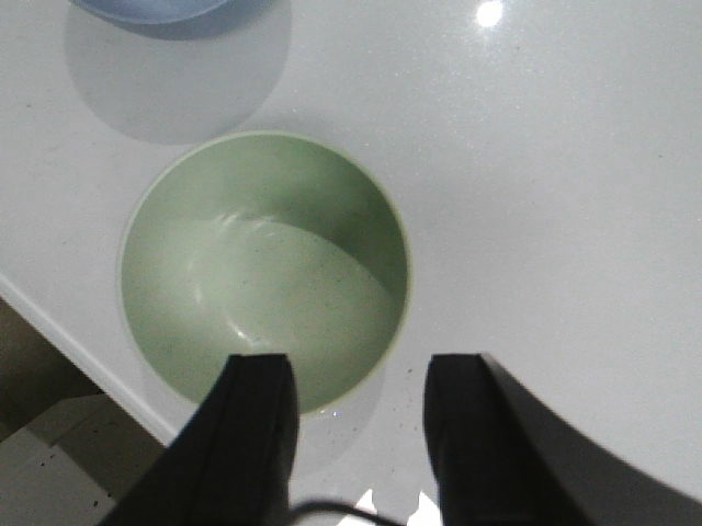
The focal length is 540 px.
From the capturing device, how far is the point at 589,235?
11.53 inches

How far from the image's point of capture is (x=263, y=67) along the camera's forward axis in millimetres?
316

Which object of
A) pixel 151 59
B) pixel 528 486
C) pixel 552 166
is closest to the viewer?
pixel 528 486

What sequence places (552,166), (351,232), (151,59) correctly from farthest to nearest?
(151,59) > (552,166) > (351,232)

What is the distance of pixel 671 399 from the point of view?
0.920 feet

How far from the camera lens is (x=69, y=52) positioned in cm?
32.4

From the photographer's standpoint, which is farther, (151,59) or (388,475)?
(151,59)

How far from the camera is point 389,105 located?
30.8 centimetres

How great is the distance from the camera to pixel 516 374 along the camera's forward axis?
0.941 ft

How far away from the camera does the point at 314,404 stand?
235 millimetres

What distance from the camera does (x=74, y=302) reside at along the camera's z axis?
306 mm

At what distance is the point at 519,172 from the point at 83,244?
248mm

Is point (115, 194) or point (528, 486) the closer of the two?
point (528, 486)

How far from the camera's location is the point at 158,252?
26.2cm

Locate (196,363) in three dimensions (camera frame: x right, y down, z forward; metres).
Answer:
(-0.073, 0.055, 0.262)

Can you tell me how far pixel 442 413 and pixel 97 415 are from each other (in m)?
0.801

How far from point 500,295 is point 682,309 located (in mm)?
93

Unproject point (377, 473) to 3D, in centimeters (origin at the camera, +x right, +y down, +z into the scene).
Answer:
(1.6, 11.7, 28.5)

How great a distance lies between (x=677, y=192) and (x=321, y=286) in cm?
19.7

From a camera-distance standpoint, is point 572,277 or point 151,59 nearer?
point 572,277

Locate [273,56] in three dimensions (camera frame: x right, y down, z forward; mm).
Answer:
(-43, -113, 316)

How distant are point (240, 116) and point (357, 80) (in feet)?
0.230

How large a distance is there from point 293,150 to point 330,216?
4.2 cm
